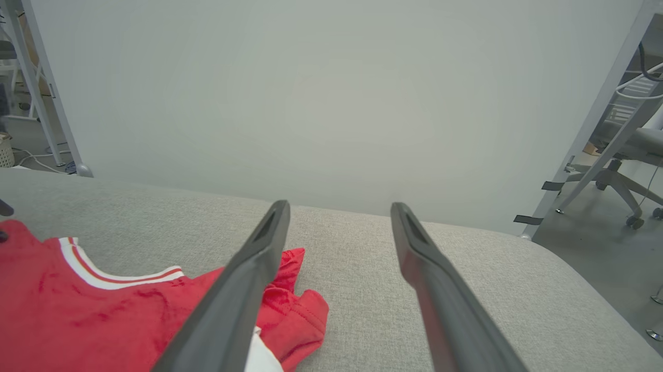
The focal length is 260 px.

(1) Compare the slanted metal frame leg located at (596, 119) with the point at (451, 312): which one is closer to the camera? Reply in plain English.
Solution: Depth-wise, of the slanted metal frame leg located at (596, 119) and the point at (451, 312), the nearer is the point at (451, 312).
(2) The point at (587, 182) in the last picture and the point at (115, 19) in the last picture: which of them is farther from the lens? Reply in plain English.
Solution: Comparing the point at (587, 182) in the last picture with the point at (115, 19) in the last picture, the object at greater depth is the point at (587, 182) in the last picture.
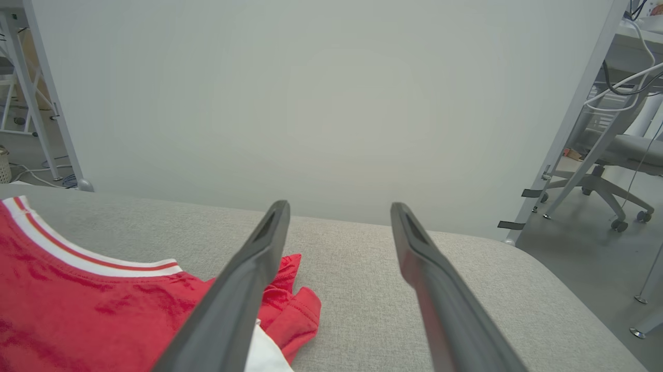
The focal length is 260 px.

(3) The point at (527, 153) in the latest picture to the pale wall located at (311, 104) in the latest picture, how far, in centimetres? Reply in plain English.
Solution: The vector from the point at (527, 153) in the latest picture to the pale wall located at (311, 104) in the latest picture has a length of 48.8 cm.
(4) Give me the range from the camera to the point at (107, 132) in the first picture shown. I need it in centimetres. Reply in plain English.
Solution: The point at (107, 132) in the first picture shown has a depth from the camera of 62.1 cm.
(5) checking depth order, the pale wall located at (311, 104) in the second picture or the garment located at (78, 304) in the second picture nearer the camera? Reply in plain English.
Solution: Out of the pale wall located at (311, 104) in the second picture and the garment located at (78, 304) in the second picture, closest to the camera is the garment.
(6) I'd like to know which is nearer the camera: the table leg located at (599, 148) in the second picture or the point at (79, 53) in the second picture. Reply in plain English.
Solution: Looking at the table leg located at (599, 148) in the second picture and the point at (79, 53) in the second picture, what sits nearer the lens is the point at (79, 53) in the second picture.
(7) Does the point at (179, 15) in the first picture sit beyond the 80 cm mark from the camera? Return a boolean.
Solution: false
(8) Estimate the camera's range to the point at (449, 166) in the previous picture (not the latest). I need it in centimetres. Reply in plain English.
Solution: As far as I can tell, the point at (449, 166) in the previous picture (not the latest) is 55.2 cm from the camera.
